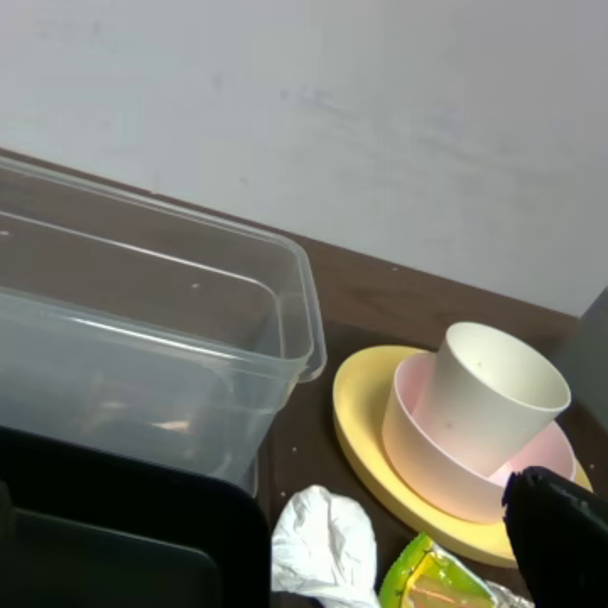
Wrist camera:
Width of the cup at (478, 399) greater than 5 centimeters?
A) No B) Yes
B)
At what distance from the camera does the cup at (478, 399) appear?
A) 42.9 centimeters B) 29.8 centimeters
B)
